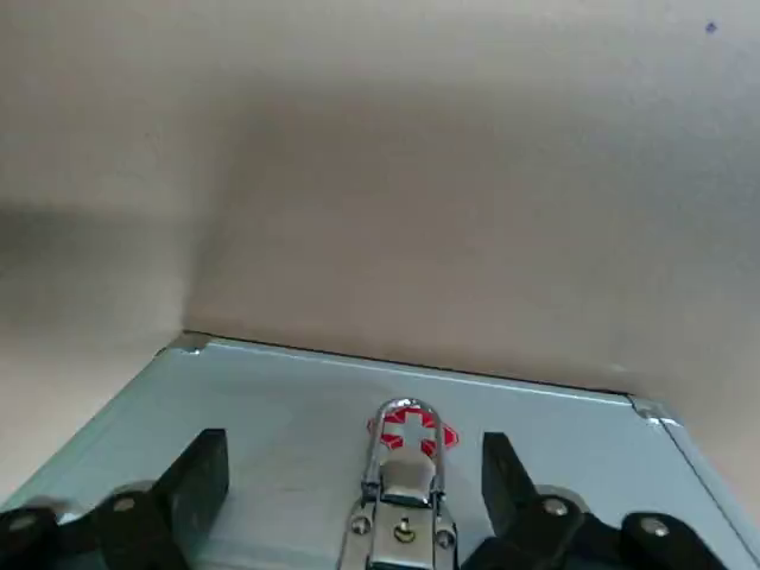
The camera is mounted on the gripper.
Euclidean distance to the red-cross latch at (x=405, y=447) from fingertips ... 0.02m
